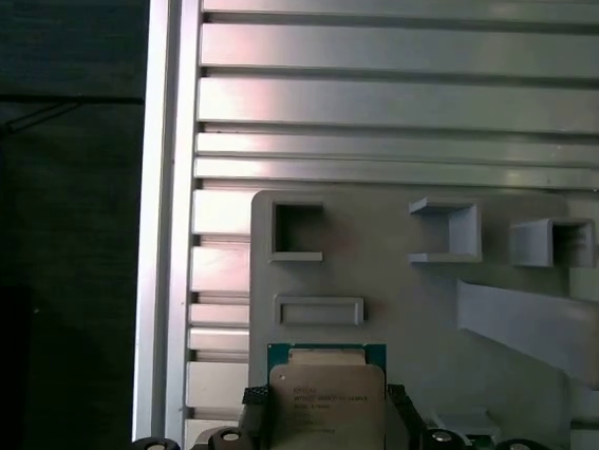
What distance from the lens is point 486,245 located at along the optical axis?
28.5cm

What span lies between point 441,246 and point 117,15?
125.8cm

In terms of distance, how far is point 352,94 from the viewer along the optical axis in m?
0.30

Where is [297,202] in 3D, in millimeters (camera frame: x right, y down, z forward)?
(-1, -13, 250)

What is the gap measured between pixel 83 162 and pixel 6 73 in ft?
1.13

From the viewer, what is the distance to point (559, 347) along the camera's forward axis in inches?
6.32

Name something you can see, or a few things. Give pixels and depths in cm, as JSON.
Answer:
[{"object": "cpu", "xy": [326, 417], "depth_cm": 15.0}]

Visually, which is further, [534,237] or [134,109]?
[134,109]

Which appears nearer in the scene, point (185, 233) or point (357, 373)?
point (357, 373)

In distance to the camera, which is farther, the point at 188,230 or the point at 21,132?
the point at 21,132

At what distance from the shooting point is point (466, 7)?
30.3cm

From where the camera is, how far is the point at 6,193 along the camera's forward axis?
1158mm

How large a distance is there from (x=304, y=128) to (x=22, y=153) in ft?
3.85

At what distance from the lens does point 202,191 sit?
0.30 meters

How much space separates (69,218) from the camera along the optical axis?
1.15 meters

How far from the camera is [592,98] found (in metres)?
0.30

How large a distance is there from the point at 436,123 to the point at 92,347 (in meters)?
1.12

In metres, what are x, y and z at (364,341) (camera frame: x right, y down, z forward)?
(0.044, 0.079, 0.280)
